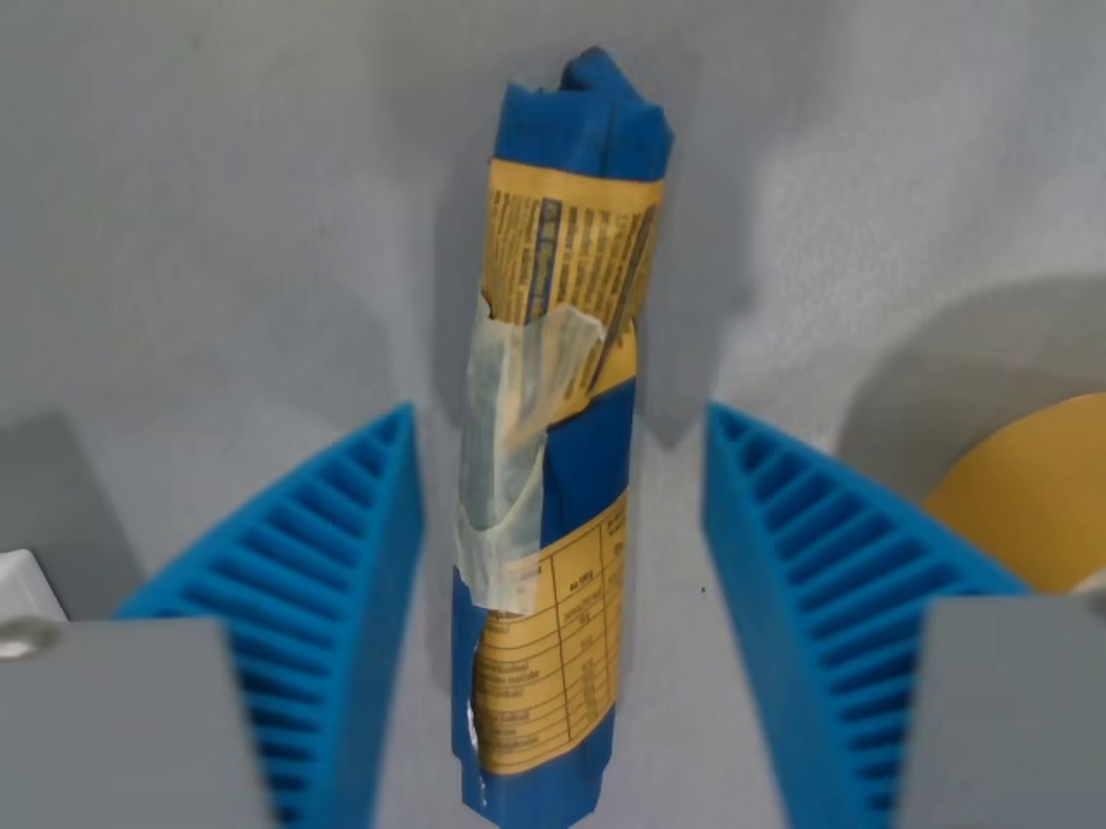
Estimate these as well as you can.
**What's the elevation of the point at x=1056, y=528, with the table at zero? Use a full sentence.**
Measured up from the table, the point at x=1056, y=528 is at 35 mm.

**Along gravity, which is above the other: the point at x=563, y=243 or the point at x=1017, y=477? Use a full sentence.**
The one that's higher is the point at x=563, y=243.

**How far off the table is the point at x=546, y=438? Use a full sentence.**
Relative to the table, the height of the point at x=546, y=438 is 31 mm.

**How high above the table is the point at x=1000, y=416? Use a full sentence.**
The point at x=1000, y=416 is 0 mm above the table.

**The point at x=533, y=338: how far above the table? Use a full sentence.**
The point at x=533, y=338 is 36 mm above the table.

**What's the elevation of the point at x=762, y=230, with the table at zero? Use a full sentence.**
Measured up from the table, the point at x=762, y=230 is at 0 mm.

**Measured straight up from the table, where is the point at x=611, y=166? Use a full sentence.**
Measured up from the table, the point at x=611, y=166 is at 40 mm.

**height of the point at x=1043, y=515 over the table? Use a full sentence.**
The point at x=1043, y=515 is 30 mm above the table.

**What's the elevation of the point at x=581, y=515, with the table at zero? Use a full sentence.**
The point at x=581, y=515 is 27 mm above the table.

